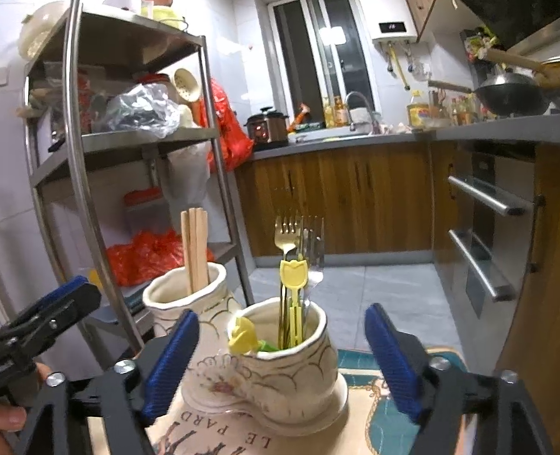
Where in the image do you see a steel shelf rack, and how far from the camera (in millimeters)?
(79, 151), 416 millimeters

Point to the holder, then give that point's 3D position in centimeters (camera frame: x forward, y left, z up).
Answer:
(283, 372), at (17.3, -0.2, -10.5)

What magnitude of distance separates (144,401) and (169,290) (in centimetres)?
20.5

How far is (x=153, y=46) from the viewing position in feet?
2.296

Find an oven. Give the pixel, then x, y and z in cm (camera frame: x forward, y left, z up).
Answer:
(483, 234), at (63.4, -61.0, -1.0)

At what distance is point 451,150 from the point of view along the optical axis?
0.877 metres

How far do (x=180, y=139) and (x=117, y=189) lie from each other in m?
0.390

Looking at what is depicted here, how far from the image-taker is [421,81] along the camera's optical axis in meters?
1.575

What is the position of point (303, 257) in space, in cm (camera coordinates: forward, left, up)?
(23.7, -2.1, -2.7)

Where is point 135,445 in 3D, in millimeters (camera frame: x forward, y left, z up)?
(39, 34, -50)

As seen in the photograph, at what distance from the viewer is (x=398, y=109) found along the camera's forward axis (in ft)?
5.648

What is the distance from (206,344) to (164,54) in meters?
1.060

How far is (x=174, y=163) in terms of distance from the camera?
1.000m

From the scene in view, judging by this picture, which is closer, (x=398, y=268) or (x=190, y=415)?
(x=190, y=415)

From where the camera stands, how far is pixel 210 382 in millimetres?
204

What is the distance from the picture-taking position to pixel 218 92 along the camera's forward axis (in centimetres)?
137.0

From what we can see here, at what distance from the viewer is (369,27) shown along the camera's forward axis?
145.6 centimetres

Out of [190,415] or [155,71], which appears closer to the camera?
[190,415]

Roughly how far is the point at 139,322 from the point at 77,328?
0.381m

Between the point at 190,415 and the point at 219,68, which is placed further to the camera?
the point at 219,68
